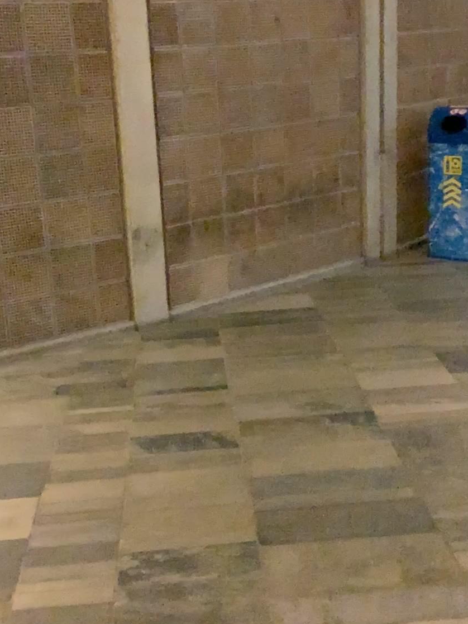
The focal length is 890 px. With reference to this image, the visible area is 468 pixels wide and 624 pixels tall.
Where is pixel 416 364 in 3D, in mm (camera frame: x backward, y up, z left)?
(-4352, -254, -889)

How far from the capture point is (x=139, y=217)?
16.2 feet

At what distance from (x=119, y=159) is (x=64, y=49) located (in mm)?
636

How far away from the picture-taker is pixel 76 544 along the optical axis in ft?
9.86

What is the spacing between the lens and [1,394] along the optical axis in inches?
168

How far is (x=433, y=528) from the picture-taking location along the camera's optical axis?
2982mm

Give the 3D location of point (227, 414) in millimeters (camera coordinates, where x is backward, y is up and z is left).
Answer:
(-3928, -446, 27)

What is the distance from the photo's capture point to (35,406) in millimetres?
4114

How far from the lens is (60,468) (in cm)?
352

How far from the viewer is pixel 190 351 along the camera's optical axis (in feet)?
15.4

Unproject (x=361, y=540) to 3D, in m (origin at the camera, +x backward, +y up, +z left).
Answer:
(-2.94, -0.74, -0.42)

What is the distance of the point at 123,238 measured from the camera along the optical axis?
493cm

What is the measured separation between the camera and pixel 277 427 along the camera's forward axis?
3.78 metres
